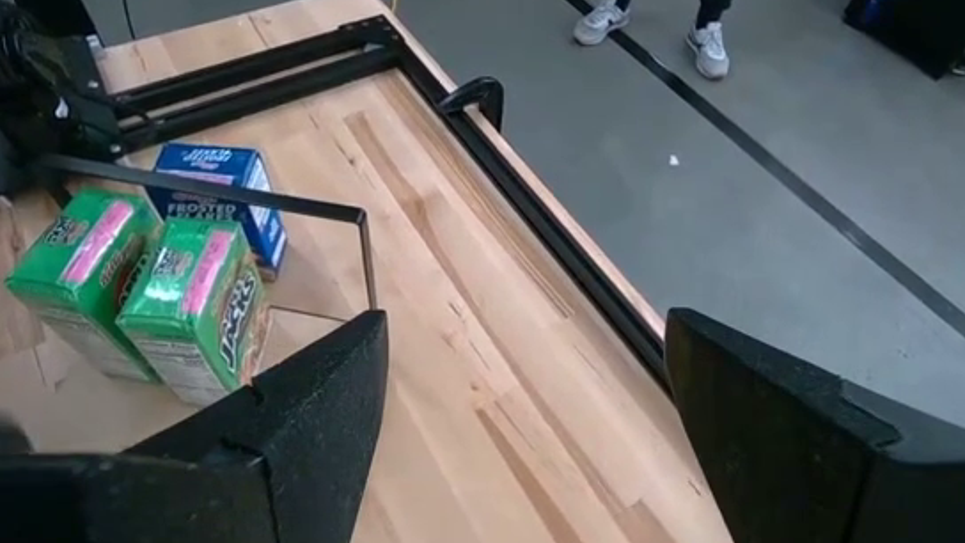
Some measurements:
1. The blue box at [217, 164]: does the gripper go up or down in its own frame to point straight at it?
down
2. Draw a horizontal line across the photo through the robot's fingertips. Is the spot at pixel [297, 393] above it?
no
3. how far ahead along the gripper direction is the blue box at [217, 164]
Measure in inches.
12.3 in
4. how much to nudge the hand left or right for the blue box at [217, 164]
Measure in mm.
left: 202 mm
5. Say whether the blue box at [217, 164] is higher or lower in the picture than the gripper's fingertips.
higher
